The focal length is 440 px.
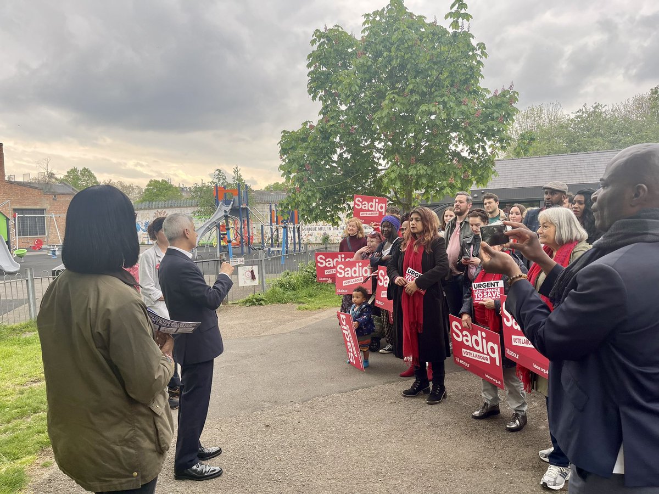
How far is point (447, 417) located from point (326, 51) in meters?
10.6

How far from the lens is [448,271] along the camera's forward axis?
4.81 metres

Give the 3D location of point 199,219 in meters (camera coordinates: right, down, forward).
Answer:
(-11.26, -2.35, 37.94)

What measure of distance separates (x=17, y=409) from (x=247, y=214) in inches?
830

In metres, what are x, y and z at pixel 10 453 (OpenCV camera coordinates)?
(-2.91, 1.89, 4.01)

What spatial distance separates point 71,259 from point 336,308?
8993mm

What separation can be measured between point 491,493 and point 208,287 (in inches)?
104

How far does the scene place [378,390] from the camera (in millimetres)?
5332

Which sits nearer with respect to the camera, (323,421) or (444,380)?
(323,421)

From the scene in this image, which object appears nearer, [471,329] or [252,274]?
[471,329]

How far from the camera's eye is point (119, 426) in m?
1.92

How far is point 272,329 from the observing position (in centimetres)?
878

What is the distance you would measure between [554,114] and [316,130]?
40581 mm

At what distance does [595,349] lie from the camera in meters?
1.56

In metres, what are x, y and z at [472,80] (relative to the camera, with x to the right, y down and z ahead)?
(3.64, -4.24, 11.21)

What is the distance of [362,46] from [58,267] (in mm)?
9941

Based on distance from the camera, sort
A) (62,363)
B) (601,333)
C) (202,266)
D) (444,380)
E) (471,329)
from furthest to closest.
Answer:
(202,266) > (444,380) > (471,329) > (62,363) > (601,333)

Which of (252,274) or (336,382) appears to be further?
(252,274)

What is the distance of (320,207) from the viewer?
12828 mm

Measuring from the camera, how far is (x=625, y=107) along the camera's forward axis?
139ft

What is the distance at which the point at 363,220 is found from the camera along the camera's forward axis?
9.59m

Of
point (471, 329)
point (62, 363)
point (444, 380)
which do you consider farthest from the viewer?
point (444, 380)

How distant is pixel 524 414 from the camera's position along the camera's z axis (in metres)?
4.24
